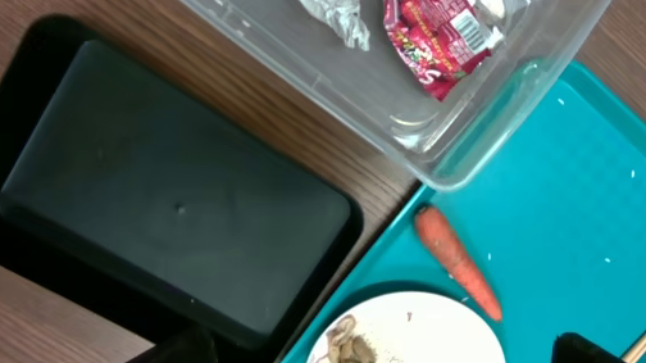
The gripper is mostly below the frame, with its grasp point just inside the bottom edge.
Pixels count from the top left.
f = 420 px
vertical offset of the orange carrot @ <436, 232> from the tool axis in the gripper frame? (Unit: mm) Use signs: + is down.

102

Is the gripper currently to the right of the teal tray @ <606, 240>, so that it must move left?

No.

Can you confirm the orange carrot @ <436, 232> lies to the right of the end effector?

Yes.

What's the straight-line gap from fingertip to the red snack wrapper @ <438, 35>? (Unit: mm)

275

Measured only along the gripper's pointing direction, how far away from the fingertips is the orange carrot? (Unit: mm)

226

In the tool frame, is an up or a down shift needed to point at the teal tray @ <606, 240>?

down

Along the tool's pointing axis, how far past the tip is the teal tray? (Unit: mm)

262

